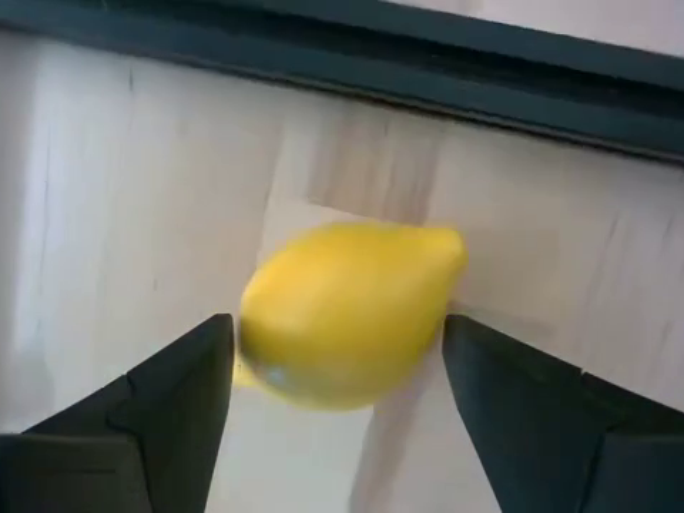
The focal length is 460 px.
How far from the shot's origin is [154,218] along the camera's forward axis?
0.446 feet

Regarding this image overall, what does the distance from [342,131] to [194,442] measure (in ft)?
0.292

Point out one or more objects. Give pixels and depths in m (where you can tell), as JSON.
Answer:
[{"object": "yellow lemon", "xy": [345, 314]}, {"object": "black frame rail", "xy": [282, 59], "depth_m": 0.111}]

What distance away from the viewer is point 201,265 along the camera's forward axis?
0.452ft

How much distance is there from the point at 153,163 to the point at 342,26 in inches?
2.62

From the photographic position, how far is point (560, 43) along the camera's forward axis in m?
0.107

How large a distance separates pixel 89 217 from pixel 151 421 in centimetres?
10.0

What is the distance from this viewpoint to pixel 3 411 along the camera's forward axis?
14.8cm

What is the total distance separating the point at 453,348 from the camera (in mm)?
104

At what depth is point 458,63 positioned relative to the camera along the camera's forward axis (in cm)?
11.1

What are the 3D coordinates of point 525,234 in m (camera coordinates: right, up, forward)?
(0.050, 0.006, 0.132)

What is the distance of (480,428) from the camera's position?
3.65 inches

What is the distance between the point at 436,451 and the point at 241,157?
0.347ft

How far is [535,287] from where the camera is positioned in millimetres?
134

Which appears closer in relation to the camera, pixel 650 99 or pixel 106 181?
pixel 650 99

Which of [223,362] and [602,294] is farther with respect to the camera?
[602,294]

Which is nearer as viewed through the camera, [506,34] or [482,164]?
[506,34]

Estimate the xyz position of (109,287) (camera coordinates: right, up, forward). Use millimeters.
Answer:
(-73, -10, 140)
